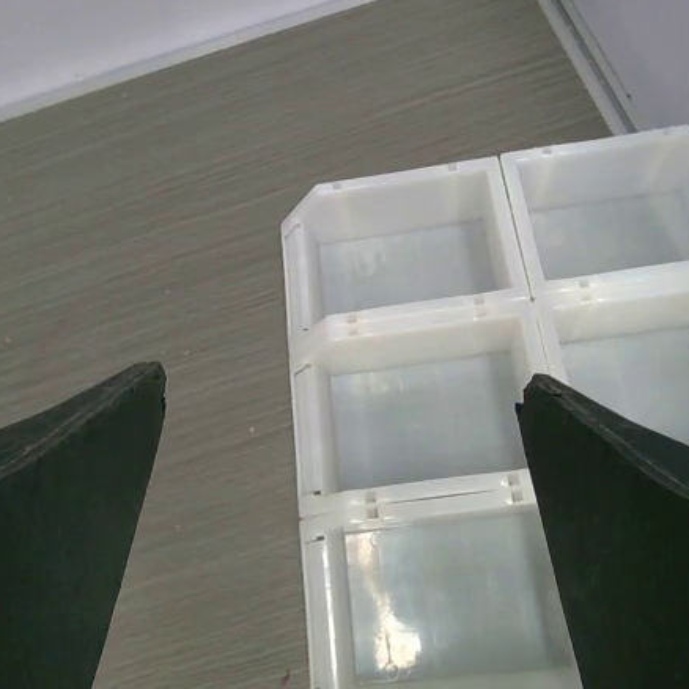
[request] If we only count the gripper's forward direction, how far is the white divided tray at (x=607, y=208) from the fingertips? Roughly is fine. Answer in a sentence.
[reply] In the pointing direction, the distance still to close between the jaws and the white divided tray at (x=607, y=208) is 32cm.
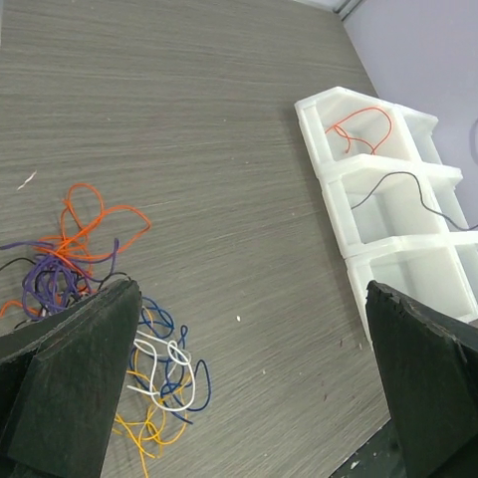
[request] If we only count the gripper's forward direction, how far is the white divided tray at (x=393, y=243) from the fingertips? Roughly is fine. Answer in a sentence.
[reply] In the pointing direction, the distance still to close between the jaws and the white divided tray is 23cm.
